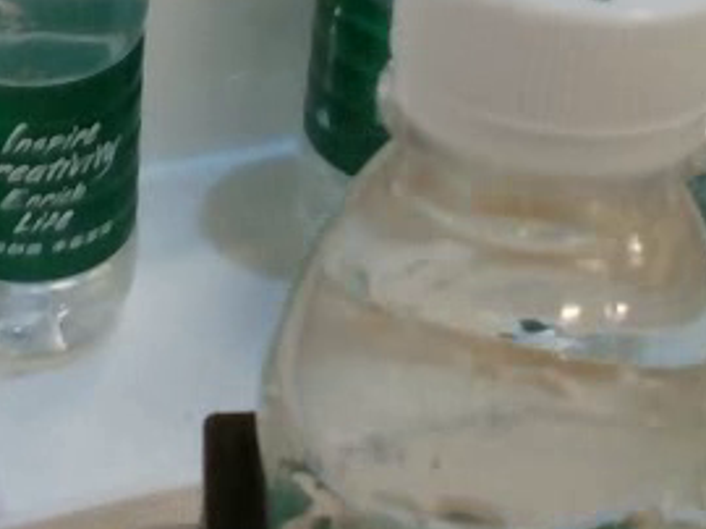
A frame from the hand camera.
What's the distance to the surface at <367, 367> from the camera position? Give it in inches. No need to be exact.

About 6 in.

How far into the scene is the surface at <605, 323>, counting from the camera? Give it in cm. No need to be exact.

That's 15 cm.

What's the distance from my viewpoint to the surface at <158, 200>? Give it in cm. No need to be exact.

It's roughly 49 cm from the lens.

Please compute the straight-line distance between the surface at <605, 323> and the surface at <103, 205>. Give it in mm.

They're about 268 mm apart.

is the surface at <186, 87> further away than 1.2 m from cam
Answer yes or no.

No

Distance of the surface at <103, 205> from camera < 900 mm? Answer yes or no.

Yes

